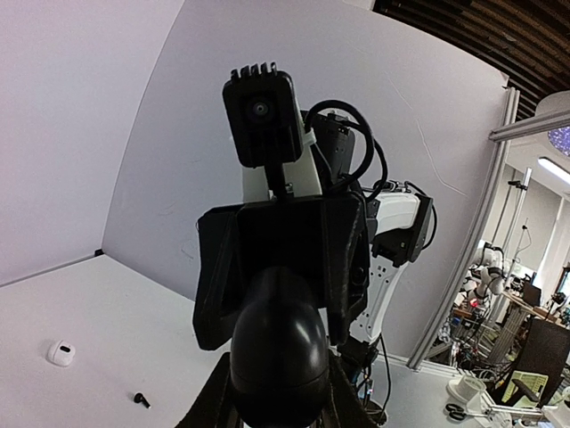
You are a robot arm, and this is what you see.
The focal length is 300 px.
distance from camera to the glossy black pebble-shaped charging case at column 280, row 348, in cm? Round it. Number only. 6
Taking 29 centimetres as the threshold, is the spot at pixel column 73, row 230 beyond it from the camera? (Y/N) Y
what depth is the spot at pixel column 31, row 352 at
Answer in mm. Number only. 365
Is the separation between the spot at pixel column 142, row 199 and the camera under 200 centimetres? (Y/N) Y
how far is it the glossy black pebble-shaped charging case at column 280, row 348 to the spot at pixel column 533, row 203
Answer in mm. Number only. 4529
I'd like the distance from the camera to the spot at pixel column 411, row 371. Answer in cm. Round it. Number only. 76
